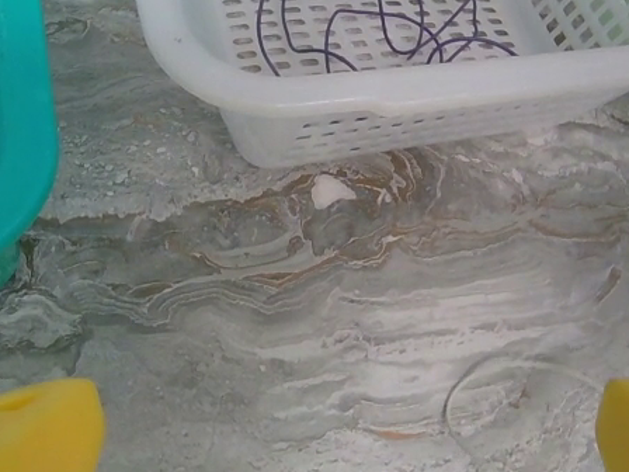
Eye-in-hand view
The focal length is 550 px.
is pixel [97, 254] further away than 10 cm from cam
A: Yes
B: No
A
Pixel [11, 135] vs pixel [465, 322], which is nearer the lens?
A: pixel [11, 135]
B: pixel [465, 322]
A
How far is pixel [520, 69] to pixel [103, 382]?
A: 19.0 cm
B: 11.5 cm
A
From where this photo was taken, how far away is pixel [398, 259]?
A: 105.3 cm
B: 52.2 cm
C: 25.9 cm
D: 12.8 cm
C
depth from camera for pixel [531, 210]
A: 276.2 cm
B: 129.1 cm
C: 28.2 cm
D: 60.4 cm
C
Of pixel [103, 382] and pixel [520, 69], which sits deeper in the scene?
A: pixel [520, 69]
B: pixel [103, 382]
B
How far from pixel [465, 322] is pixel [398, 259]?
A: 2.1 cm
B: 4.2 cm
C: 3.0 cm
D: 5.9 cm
B
